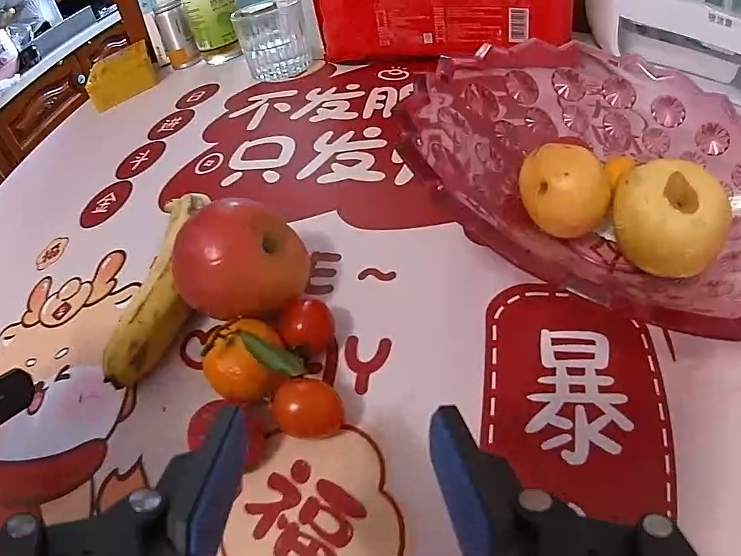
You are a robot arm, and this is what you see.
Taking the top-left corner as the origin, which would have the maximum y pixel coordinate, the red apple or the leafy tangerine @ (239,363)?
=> The leafy tangerine.
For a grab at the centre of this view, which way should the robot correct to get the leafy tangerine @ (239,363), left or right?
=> Left.
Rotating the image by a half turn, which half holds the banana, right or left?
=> Right.
